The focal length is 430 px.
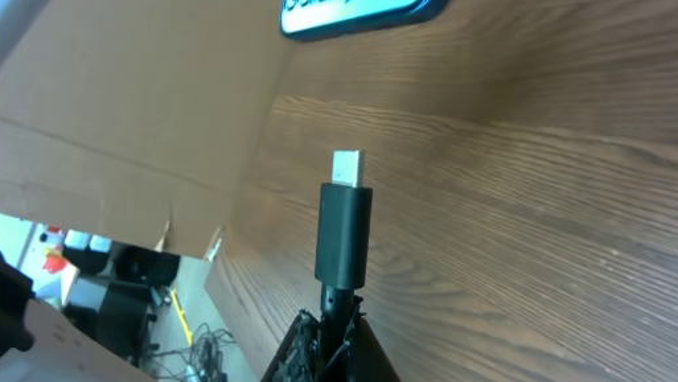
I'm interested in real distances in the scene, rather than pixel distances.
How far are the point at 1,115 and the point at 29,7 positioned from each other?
624 millimetres

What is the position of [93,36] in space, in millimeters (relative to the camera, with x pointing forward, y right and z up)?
(715, -414, 261)

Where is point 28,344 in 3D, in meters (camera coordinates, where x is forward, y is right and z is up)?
(0.230, -0.166, -0.082)

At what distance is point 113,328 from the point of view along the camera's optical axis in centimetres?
354.2

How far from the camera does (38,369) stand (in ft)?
0.78

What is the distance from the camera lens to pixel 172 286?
3.65 m

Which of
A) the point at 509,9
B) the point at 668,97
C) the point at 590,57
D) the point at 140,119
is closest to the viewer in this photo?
the point at 668,97

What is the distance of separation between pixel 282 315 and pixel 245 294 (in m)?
0.14

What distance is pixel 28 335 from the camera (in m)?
0.23

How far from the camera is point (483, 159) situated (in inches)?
16.74

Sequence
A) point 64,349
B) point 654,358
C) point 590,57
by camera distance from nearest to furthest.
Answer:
point 64,349 → point 654,358 → point 590,57

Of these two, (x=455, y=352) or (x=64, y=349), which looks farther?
(x=455, y=352)

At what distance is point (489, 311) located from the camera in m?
0.37

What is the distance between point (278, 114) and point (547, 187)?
597 mm

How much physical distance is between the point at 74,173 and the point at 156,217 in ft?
0.53

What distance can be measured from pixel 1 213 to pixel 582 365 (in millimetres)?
836

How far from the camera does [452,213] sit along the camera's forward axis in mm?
437

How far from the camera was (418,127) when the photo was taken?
1.689 feet

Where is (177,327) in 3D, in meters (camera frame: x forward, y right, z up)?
(3.329, -1.242, -1.048)

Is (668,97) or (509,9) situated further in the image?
(509,9)

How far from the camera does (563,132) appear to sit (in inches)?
14.38

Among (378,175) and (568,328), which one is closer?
(568,328)

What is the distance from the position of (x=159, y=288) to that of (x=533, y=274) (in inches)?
147.70
